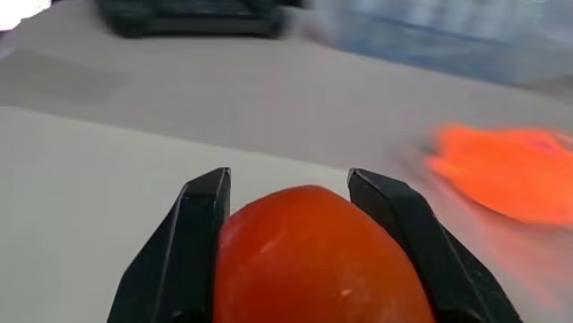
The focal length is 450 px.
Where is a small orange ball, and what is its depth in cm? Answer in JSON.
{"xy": [323, 309], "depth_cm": 5.8}
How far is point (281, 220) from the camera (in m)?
0.067
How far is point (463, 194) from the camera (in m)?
0.296
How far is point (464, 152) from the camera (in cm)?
28.5
